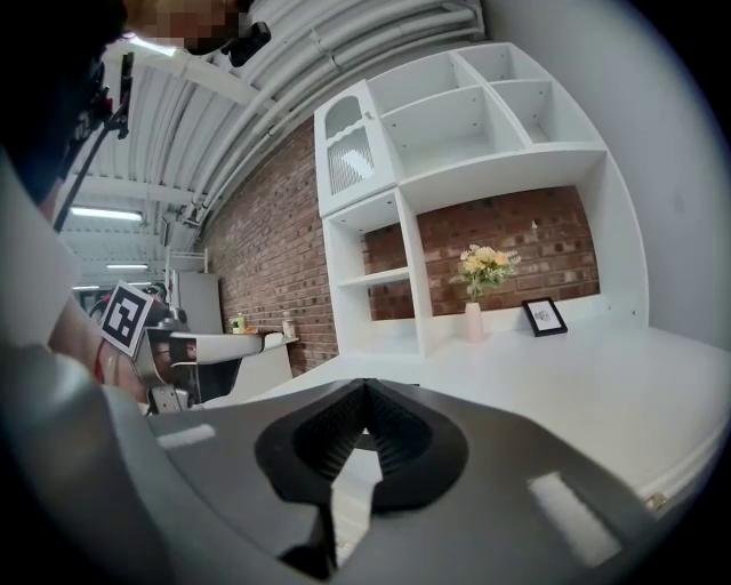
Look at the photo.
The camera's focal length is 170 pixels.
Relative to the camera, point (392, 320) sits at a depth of 727 millimeters.
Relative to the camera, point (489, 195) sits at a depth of 517 millimeters.
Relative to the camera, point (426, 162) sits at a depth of 615 millimeters.
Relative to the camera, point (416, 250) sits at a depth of 520 millimeters.
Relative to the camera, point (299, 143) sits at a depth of 1100 millimeters.
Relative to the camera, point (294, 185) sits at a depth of 1121 millimeters.
